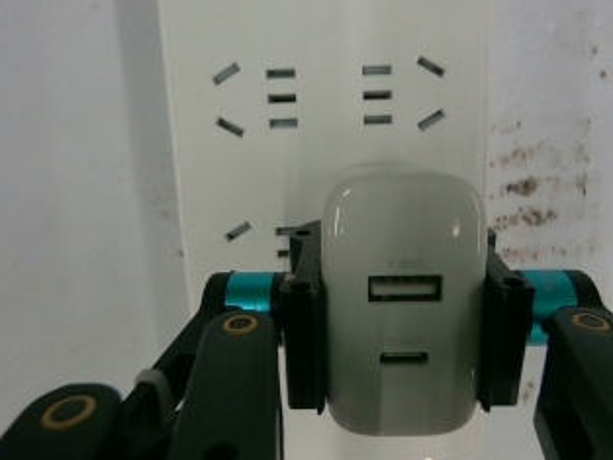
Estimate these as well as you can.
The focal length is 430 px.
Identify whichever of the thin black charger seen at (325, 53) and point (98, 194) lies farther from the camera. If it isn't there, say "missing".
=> missing
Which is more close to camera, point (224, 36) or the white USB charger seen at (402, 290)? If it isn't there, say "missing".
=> the white USB charger seen at (402, 290)
